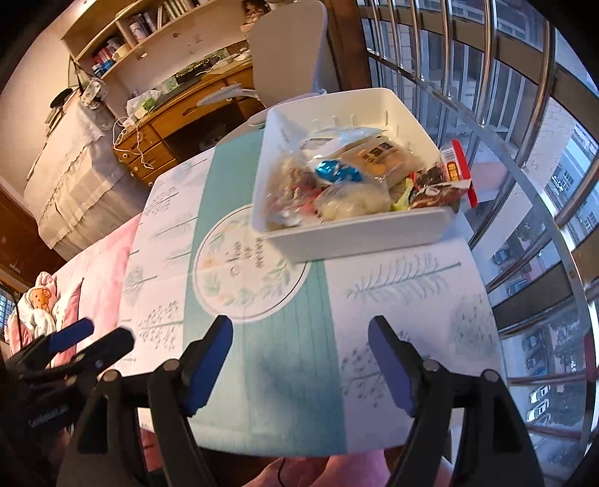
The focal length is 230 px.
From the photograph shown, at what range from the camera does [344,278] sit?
0.29 meters

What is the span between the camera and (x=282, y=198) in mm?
279

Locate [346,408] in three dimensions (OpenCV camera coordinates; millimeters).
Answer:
(52, 169, 214)

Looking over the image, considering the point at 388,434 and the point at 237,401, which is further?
the point at 237,401

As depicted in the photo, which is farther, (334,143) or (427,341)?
(334,143)

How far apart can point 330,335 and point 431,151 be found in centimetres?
27.3

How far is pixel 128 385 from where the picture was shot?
0.209 feet

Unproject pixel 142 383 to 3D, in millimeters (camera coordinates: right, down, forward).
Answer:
(-64, 51, 66)

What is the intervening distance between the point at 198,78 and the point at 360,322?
1.43m

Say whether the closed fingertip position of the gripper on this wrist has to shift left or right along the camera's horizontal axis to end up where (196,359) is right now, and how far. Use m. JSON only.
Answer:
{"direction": "left", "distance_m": 0.043}

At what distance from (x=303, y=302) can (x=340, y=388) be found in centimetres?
11.6

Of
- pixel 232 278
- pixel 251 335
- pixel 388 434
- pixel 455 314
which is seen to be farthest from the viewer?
pixel 232 278

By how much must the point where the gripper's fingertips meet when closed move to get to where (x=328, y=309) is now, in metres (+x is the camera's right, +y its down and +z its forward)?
(0.033, 0.027, 0.144)

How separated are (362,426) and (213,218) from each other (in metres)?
0.41

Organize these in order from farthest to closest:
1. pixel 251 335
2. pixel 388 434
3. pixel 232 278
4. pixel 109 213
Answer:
pixel 109 213 > pixel 232 278 > pixel 251 335 > pixel 388 434

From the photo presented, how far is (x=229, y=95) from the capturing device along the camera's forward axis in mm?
831

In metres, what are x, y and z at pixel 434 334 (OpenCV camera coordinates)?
(0.156, 0.089, 0.223)

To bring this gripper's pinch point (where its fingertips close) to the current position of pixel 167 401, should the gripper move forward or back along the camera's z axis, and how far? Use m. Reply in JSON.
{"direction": "back", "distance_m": 0.073}

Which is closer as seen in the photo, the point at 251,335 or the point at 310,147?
the point at 251,335

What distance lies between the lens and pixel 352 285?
27.9 cm

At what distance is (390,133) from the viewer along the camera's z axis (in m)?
0.39

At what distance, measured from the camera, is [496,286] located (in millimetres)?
353

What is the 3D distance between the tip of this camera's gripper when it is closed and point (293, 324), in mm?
155

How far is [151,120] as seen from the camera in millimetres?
889

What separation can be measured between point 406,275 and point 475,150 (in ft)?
1.08

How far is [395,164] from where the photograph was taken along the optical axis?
27.2 centimetres

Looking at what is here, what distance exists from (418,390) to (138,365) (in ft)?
1.45
